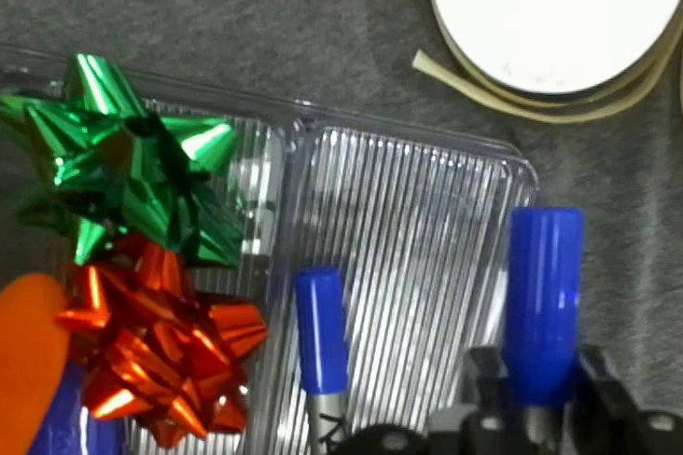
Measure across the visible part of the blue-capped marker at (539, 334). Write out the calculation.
Real size ≈ 1.7 cm
Endpoints: (504, 332), (576, 337)
Size in pixels = √((576 − 504)² + (337 − 332)²) = 72 px
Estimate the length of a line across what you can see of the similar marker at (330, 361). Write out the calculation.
Real size ≈ 1.8 cm
Endpoints: (299, 364), (348, 360)
Size in pixels = √((348 − 299)² + (364 − 360)²) = 49 px
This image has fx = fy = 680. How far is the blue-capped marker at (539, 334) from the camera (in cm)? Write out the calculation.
Depth = focal length × real size / size in pixels = 680 × 1.7 / 72 = 16.1 cm
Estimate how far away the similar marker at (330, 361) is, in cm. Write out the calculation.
Depth = focal length × real size / size in pixels = 680 × 1.8 / 49 = 25.0 cm
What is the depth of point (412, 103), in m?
0.235
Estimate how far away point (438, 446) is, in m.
0.128
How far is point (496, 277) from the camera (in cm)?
25.1
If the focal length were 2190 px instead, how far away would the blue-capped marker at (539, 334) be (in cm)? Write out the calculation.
Depth = focal length × real size / size in pixels = 2190 × 1.7 / 72 = 51.7 cm
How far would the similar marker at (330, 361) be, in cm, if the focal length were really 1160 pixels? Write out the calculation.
Depth = focal length × real size / size in pixels = 1160 × 1.8 / 49 = 42.6 cm
